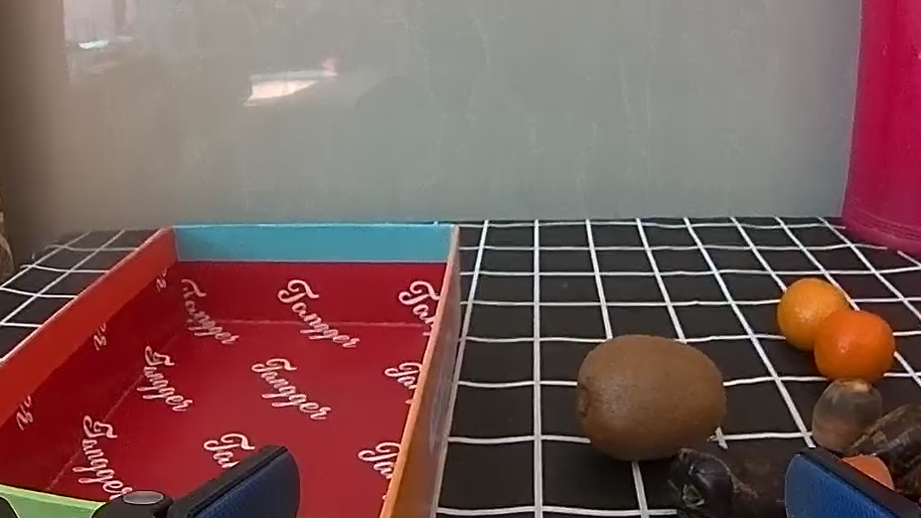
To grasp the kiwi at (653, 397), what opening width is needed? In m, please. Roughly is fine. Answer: 0.06
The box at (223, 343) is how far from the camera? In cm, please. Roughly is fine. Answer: 37
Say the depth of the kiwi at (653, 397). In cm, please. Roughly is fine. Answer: 27
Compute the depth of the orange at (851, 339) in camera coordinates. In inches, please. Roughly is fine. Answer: 13
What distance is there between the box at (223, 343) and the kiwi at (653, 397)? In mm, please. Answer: 232
